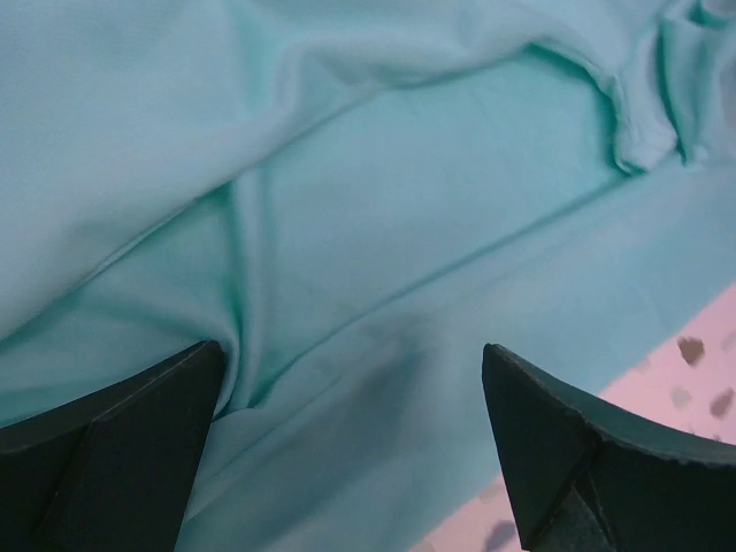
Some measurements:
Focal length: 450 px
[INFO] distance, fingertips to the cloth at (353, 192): 6 centimeters
